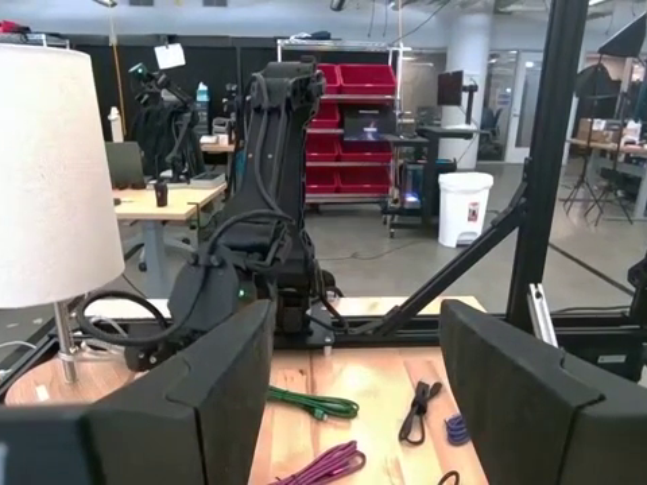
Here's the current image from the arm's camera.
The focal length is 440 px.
What's the distance from my viewpoint to the point at x=297, y=135? I need it in centimetres. Tell me briefly. -> Close to 57.6 cm.
Tell me how far into the scene the point at x=450, y=371 sits, measured from the camera. I need it in centimetres. Tell me briefly. -> Its depth is about 9.9 cm.
Depth-wise, how much farther is the point at x=485, y=103 than the point at x=61, y=280? I need it in centimetres. Tell me briefly. -> I'd say 435.2 cm.
Could you check if the point at x=103, y=391 is closer to the camera than 100 cm? Write 1 for yes and 0 for no. -> 1
Need depth of the point at x=317, y=169 from the camera. I need it in centimetres. Tell me briefly. -> Maybe 431.9 cm.
